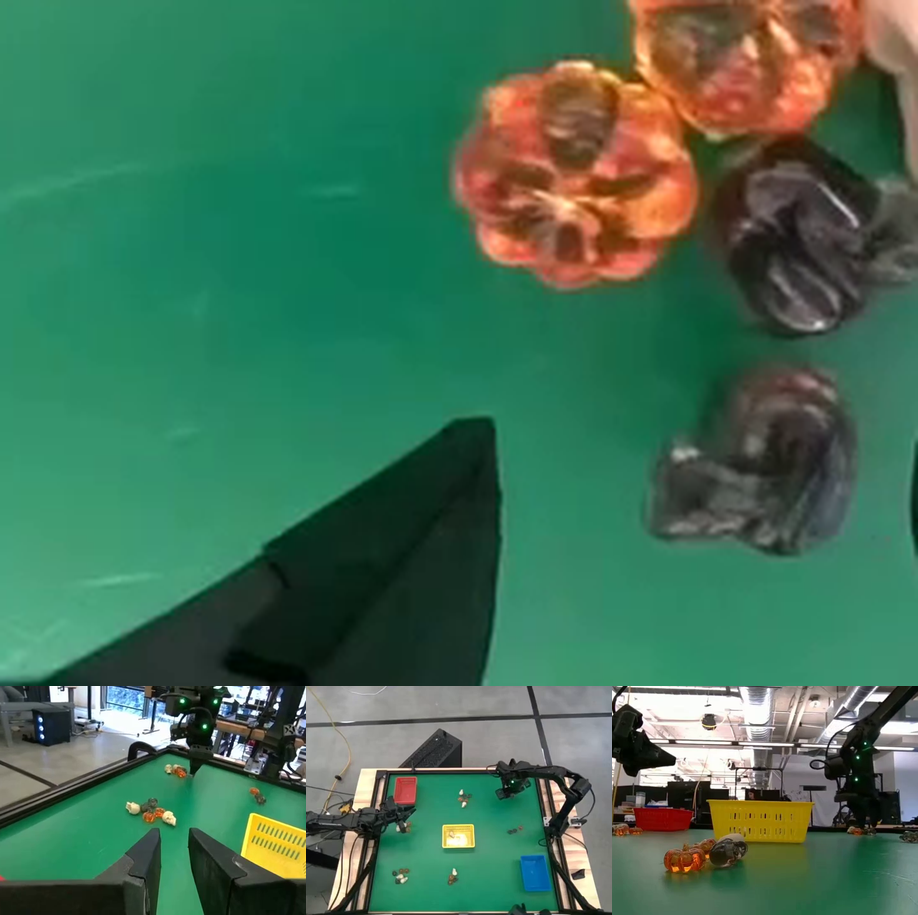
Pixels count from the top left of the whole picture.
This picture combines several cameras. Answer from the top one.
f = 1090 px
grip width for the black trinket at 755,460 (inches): 0.8
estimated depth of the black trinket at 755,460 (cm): 11.5
